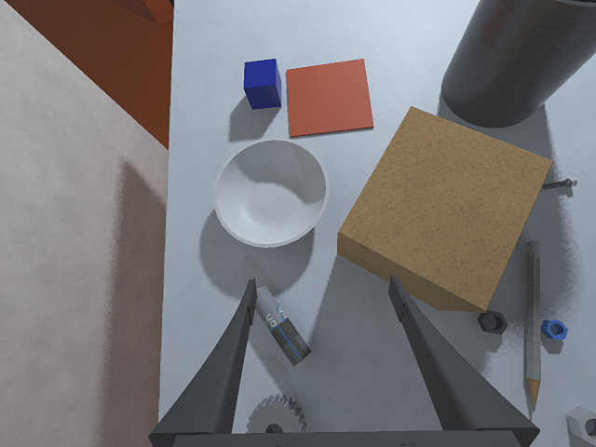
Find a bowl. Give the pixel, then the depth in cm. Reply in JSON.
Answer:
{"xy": [271, 192], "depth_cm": 27.1}

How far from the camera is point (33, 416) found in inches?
15.54

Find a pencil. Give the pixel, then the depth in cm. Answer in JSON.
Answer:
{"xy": [534, 319], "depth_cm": 21.1}

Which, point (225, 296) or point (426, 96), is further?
point (426, 96)

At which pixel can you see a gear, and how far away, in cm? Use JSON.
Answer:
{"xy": [277, 414], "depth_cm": 20.8}

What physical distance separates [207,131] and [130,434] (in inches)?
24.62

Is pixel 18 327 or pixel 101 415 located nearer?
pixel 18 327

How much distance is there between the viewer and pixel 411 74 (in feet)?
0.956

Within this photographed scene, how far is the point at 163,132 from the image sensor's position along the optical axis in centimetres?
132.2

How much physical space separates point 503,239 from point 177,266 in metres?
0.257

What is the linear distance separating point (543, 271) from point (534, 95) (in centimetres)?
14.0

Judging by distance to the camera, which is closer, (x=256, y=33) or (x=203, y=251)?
(x=203, y=251)

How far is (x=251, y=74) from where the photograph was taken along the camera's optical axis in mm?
277

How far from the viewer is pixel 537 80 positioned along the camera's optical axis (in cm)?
20.8

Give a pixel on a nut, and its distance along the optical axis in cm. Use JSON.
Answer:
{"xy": [499, 322], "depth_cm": 21.7}

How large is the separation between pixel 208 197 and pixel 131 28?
1819 millimetres

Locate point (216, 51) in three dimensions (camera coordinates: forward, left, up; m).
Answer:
(0.334, 0.096, 0.203)

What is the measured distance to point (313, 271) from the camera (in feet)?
0.820

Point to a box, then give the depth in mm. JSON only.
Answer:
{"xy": [443, 211], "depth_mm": 172}

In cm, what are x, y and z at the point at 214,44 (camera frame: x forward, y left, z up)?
(33.7, 9.9, 21.4)

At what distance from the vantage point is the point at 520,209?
167 millimetres

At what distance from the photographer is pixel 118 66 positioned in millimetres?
1473

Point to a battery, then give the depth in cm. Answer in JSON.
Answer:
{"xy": [280, 327], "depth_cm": 22.3}
